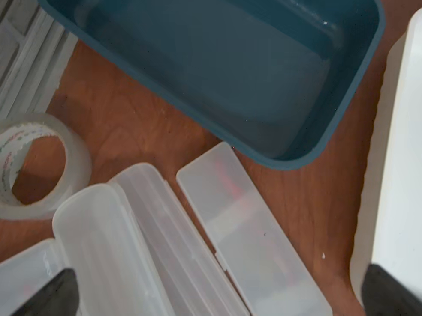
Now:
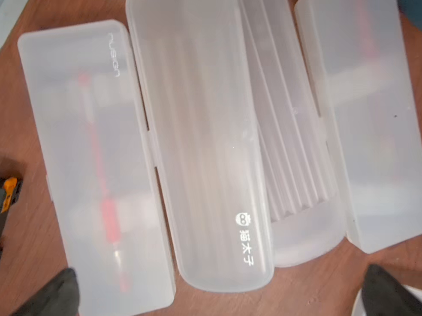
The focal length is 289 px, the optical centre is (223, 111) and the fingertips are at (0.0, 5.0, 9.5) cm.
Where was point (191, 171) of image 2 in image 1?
out of view
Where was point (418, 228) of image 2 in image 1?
out of view
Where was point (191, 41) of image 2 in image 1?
[102, 233]
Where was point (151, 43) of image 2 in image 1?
[75, 245]
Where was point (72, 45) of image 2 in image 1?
[17, 267]
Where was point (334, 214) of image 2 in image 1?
out of view
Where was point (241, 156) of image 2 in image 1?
[150, 311]
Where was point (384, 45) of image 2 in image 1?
[242, 185]
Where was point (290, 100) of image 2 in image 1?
[190, 248]
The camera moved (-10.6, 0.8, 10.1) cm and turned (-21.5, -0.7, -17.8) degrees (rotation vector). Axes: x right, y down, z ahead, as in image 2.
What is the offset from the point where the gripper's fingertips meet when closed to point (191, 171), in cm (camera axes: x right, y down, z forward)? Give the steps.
Match in image 1: out of view, so can't triangulate
Depth ≈ 20.9 cm
Right of the camera ≈ -2.3 cm
Down from the camera ≈ 4.1 cm
Offset = (right, down, depth) − fingertips = (-2.3, 4.1, 20.9) − (0.0, 5.0, 9.5) = (-2.3, -0.9, 11.4) cm
Would the fingertips close on that exact spot? no
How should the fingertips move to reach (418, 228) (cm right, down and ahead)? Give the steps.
Match in image 1: out of view, so can't triangulate
Depth ≈ 23.7 cm
Right of the camera ≈ 16.1 cm
Down from the camera ≈ 9.0 cm
Offset = (right, down, depth) − fingertips = (16.1, 9.0, 23.7) − (0.0, 5.0, 9.5) = (16.1, 4.0, 14.2) cm
Would the fingertips close on that exact spot? no
